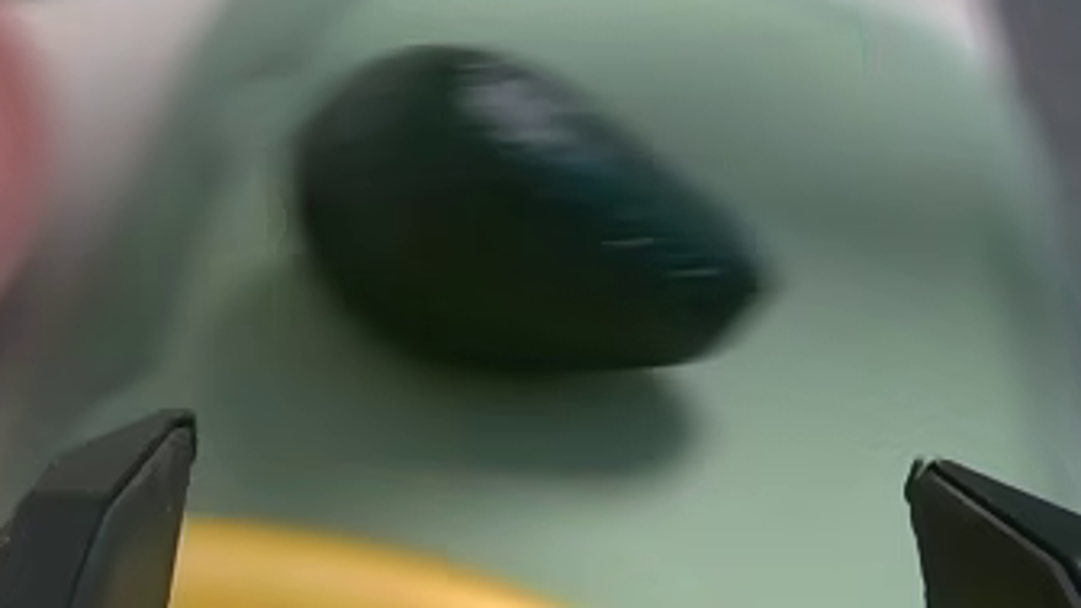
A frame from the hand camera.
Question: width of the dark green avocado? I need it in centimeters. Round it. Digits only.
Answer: 6

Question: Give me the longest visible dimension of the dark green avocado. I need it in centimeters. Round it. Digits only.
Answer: 8

